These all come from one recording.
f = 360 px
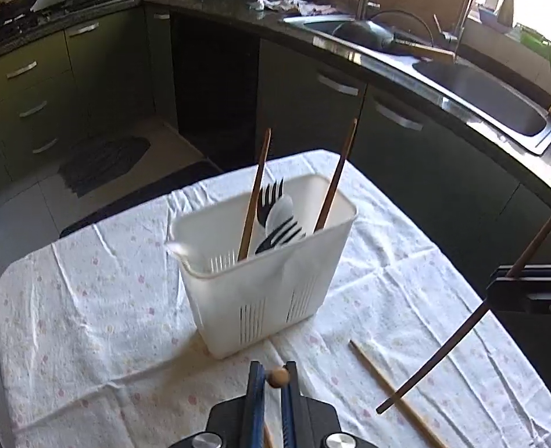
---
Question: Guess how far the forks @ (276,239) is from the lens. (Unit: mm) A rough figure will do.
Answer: 279

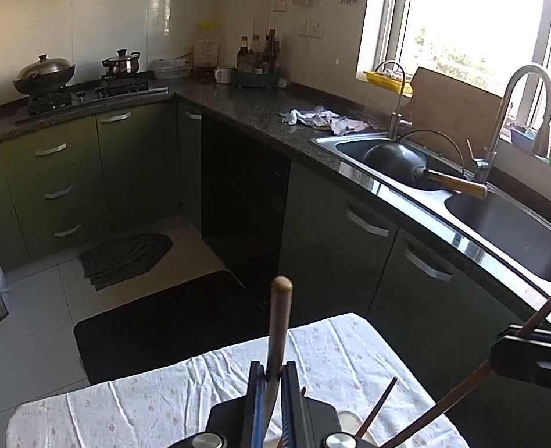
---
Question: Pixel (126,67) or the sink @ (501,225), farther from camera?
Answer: pixel (126,67)

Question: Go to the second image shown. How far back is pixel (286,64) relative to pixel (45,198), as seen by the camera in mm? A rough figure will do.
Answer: 317

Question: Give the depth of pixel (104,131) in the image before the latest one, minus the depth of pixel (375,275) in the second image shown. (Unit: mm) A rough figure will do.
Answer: 888

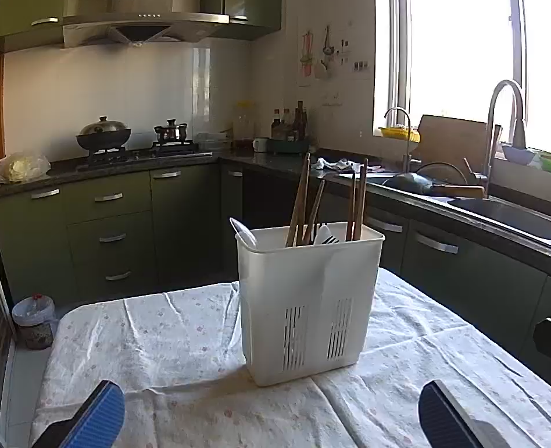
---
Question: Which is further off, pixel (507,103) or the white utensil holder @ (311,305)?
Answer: pixel (507,103)

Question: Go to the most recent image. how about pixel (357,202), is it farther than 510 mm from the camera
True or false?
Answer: false

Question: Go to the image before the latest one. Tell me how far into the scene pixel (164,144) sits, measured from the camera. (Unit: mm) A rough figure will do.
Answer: 1711

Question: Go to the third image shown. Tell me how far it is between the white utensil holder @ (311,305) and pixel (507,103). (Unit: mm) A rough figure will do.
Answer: 1341

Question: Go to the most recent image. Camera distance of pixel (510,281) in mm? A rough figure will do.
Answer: 651

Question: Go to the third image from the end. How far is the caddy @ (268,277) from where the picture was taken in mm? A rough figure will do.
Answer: 273

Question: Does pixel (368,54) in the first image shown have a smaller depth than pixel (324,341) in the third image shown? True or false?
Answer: false

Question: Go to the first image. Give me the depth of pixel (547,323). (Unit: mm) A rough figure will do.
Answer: 599

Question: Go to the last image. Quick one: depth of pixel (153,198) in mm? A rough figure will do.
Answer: 1827

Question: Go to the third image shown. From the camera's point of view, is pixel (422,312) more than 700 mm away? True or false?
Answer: false

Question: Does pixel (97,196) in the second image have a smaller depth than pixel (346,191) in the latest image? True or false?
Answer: false

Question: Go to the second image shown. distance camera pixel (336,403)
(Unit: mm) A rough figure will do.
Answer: 432

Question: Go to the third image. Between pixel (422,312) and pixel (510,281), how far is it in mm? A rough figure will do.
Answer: 314

